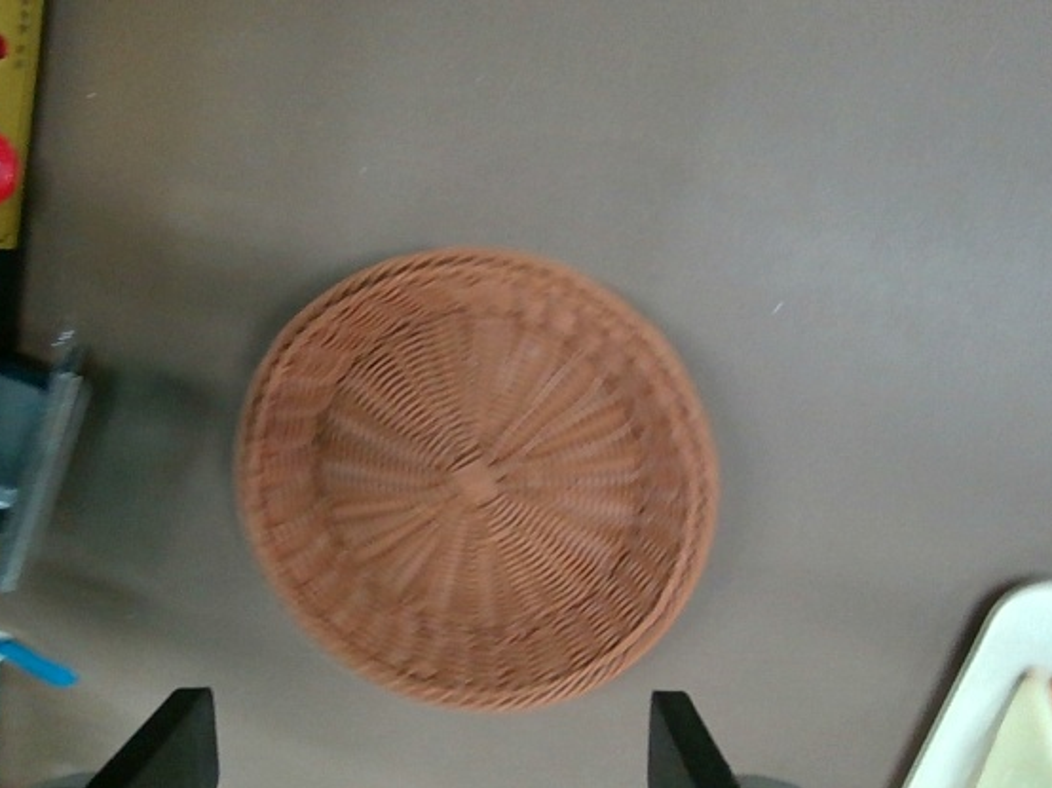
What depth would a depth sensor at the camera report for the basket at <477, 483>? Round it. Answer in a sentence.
That's 48 centimetres.
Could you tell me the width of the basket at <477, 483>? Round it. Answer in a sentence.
It measures about 29 centimetres.
